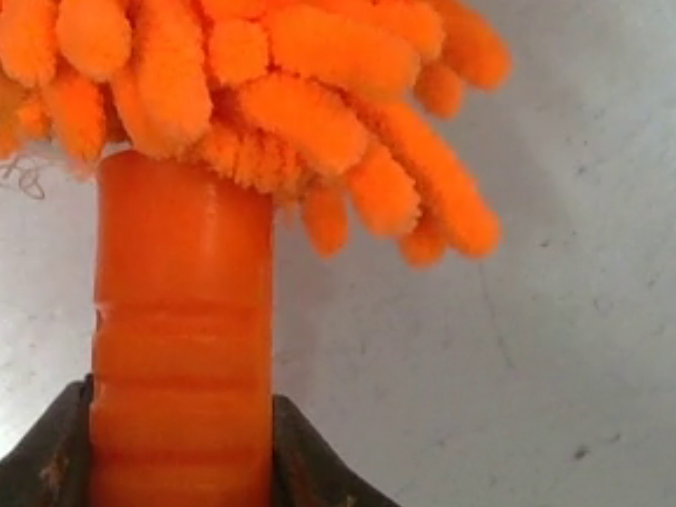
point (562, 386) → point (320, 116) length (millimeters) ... 103
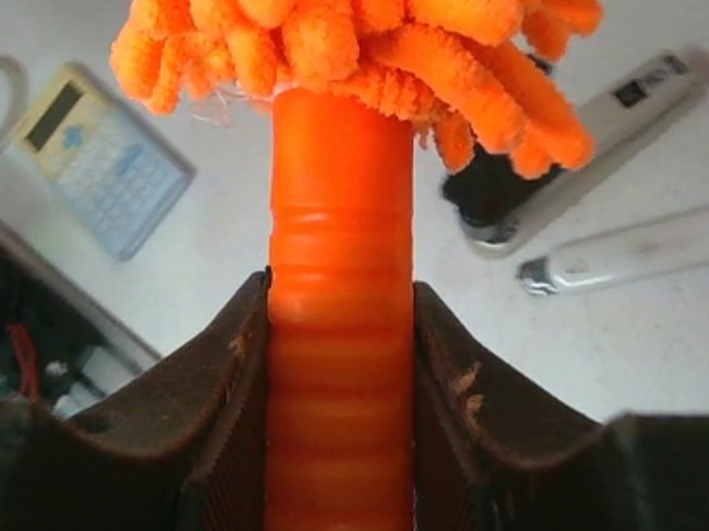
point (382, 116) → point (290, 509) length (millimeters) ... 61
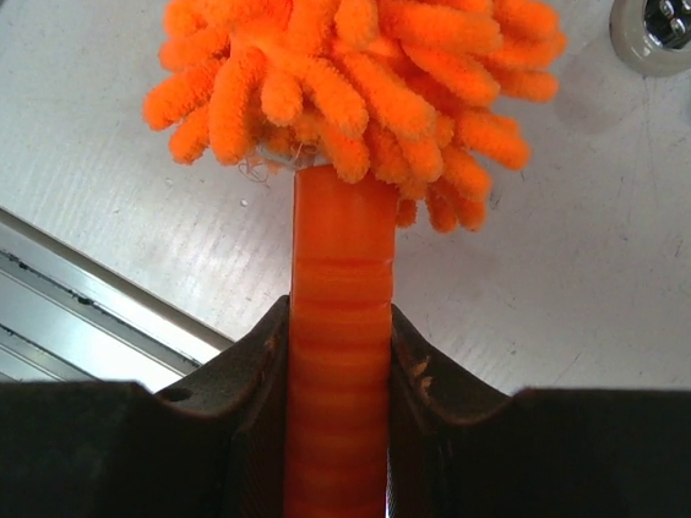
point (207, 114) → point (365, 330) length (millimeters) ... 59
